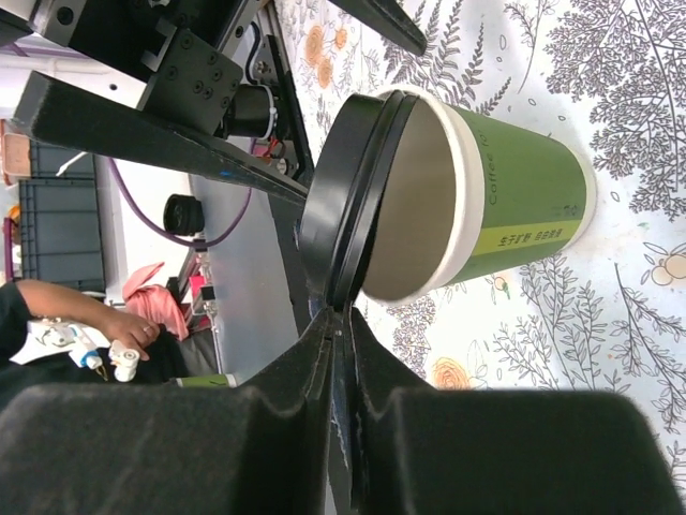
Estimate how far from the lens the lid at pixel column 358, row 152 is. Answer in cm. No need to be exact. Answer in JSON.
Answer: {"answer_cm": 12}
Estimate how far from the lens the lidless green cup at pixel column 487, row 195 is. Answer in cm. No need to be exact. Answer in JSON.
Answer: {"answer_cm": 14}
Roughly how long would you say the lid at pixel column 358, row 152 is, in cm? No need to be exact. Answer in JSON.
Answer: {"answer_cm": 6}
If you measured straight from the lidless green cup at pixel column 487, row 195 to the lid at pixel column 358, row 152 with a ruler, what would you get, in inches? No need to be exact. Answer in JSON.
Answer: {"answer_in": 2}
